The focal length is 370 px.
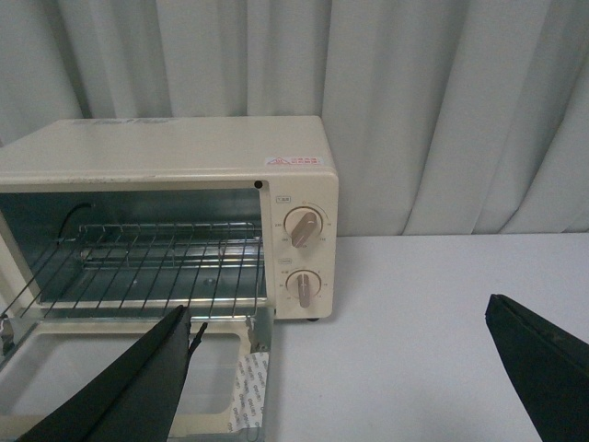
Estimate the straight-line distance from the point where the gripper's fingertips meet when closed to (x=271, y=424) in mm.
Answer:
293

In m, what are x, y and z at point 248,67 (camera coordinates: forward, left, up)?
(0.453, 0.058, 0.196)

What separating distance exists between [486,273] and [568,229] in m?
0.216

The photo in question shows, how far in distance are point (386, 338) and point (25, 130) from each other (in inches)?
21.21

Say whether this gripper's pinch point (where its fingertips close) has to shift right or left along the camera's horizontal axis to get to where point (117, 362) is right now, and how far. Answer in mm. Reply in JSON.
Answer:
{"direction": "left", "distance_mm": 46}

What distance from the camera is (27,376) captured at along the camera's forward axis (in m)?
0.383

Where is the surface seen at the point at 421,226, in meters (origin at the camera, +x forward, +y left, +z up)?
(0.602, -0.208, -0.001)

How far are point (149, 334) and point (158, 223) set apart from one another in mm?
492

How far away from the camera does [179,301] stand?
408mm

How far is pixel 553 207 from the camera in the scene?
58.1cm

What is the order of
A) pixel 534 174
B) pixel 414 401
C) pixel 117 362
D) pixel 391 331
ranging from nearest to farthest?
pixel 117 362, pixel 414 401, pixel 391 331, pixel 534 174

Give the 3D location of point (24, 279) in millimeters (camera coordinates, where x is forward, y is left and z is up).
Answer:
(373, 279, -56)

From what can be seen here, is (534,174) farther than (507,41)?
Yes

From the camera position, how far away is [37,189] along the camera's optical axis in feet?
1.049

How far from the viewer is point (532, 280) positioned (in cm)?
52.2

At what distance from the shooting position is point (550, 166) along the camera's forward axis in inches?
20.57

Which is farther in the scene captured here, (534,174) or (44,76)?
(534,174)

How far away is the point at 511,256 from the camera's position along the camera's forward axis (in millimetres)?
571

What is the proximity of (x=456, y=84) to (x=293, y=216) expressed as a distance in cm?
28.6

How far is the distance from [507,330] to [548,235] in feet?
2.138

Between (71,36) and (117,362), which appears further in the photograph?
(71,36)

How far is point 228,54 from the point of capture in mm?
448

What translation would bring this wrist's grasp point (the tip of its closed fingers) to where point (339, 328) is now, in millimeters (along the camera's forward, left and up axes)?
(345, -46, -103)

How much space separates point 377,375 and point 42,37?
0.547 metres

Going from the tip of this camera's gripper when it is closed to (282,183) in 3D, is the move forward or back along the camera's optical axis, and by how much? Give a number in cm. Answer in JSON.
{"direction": "forward", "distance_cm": 22.6}

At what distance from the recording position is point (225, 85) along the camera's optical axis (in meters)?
0.466

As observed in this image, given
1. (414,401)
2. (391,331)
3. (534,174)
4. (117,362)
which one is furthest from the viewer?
(534,174)
